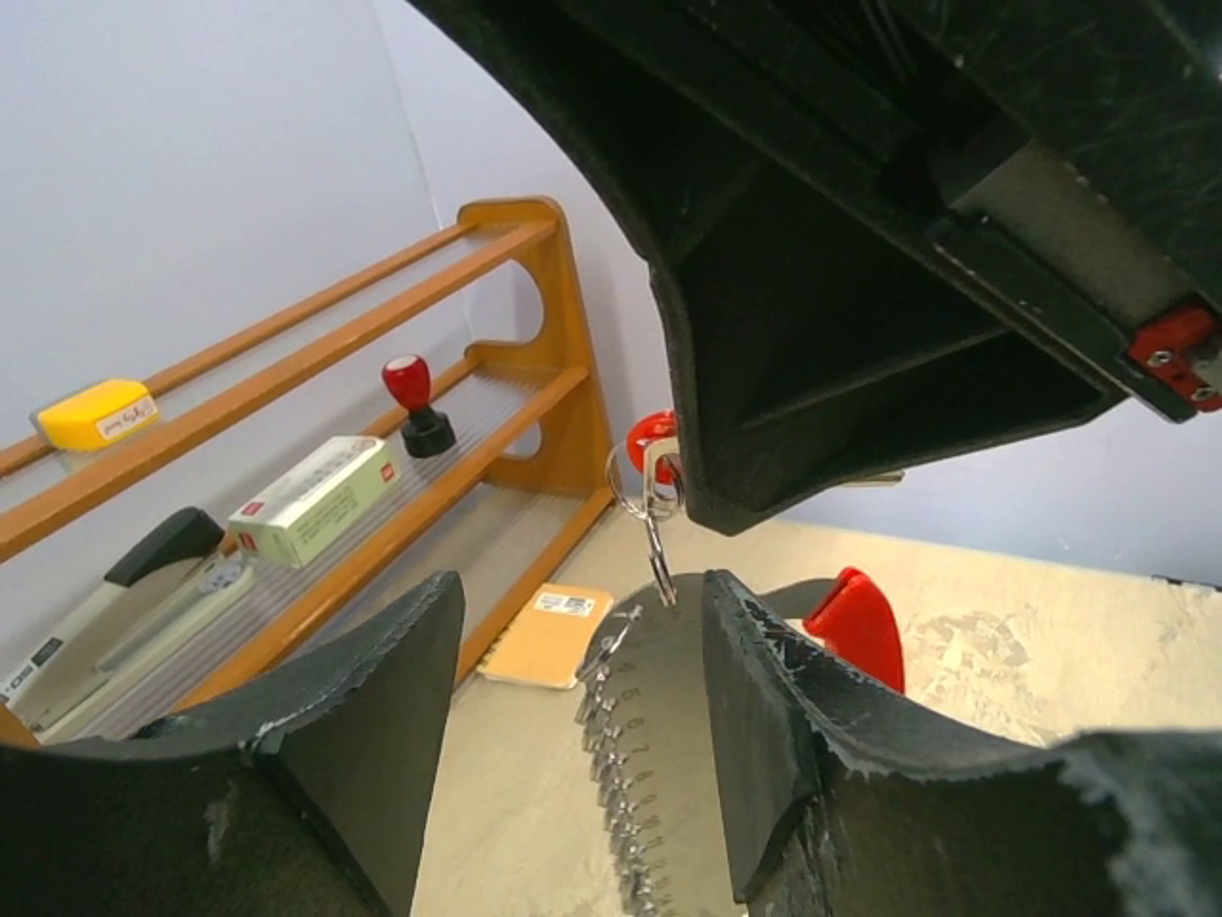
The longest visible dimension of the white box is 5 in.
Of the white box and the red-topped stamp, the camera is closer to the white box.
